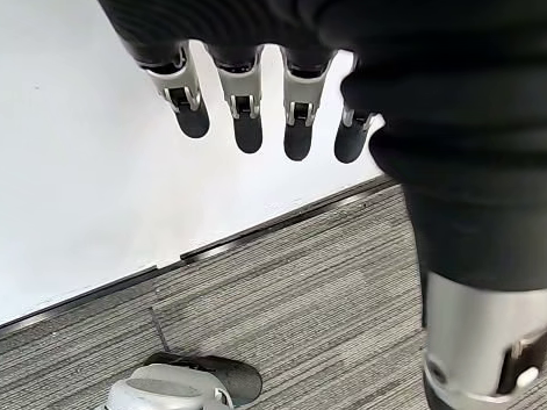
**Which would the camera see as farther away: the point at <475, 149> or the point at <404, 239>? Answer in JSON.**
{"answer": "point at <404, 239>"}

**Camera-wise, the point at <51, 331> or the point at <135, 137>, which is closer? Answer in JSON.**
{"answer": "point at <135, 137>"}

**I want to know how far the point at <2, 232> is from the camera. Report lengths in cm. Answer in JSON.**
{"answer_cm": 30.6}

